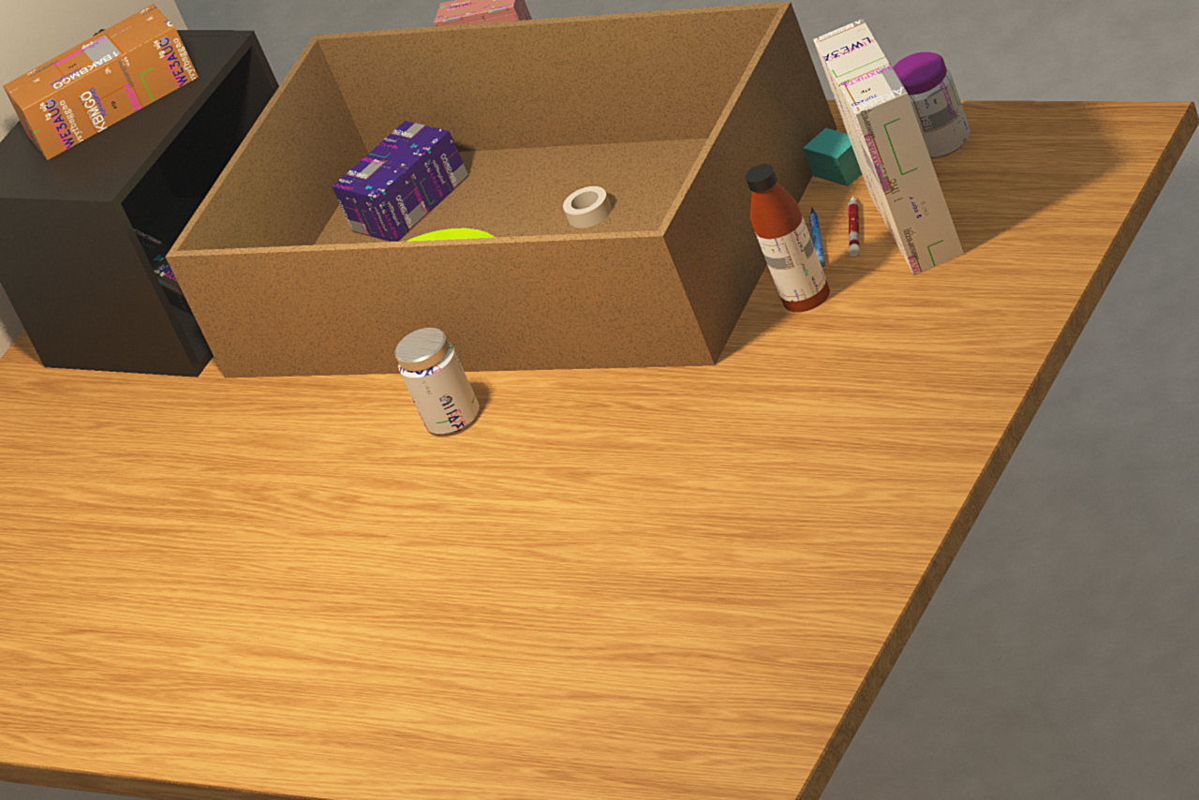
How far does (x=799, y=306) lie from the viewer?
14.324 ft

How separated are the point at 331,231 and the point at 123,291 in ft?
0.95

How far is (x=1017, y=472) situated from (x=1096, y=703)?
44.5cm

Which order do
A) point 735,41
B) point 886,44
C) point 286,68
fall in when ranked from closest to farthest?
1. point 735,41
2. point 886,44
3. point 286,68

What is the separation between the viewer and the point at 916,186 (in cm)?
429.8

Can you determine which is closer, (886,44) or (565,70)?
(565,70)

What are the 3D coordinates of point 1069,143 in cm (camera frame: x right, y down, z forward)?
(49.2, -26.9, 444.7)

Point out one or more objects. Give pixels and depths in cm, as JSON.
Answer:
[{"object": "box", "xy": [100, 81], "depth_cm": 461.3}]

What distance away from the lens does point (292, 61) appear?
6412 mm

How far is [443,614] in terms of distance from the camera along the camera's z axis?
13.686 feet

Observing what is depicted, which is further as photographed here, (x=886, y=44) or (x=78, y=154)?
(x=886, y=44)

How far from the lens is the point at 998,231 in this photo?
171.88 inches

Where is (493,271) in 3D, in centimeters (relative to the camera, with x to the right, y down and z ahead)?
(-11.0, -13.3, 437.1)

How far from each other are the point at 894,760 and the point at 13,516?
1.01 m

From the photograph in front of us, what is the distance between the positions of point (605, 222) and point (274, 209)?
379mm

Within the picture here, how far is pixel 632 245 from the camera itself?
14.026 ft

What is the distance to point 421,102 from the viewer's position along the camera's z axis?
4.80 m

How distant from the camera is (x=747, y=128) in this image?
174.19 inches
